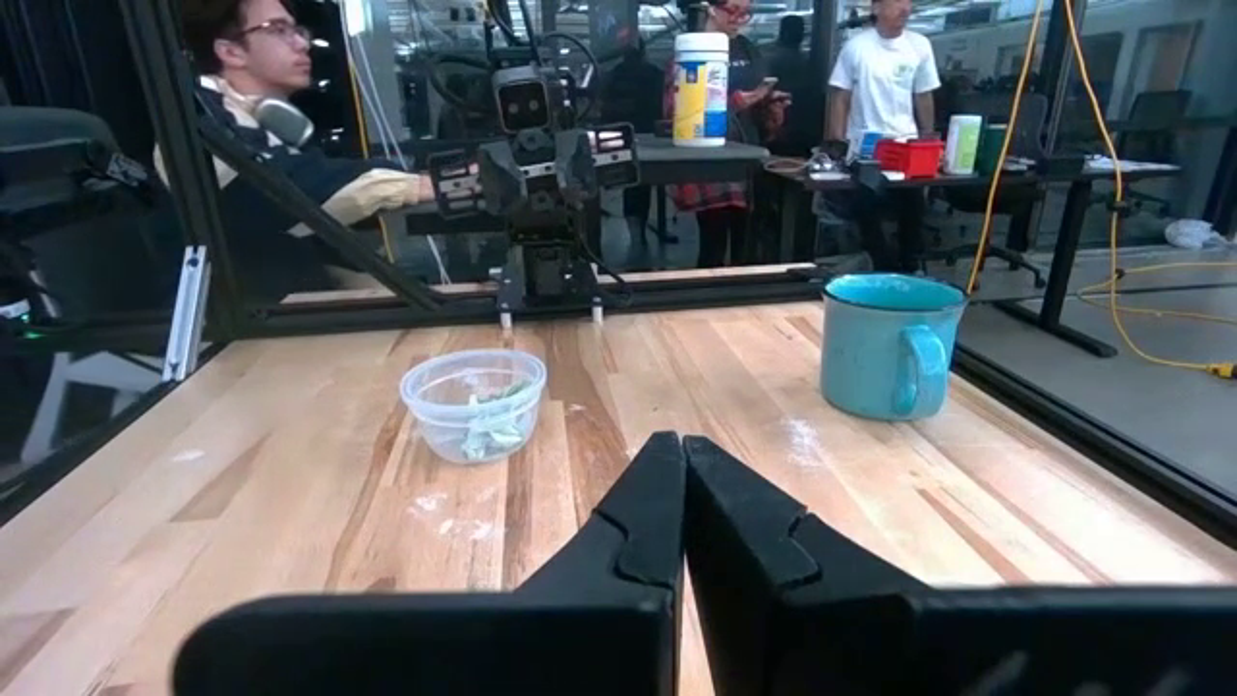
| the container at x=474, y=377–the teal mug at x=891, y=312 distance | 13 in. |
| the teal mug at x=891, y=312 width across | 4 in. |
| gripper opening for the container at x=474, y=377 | 4 in. |
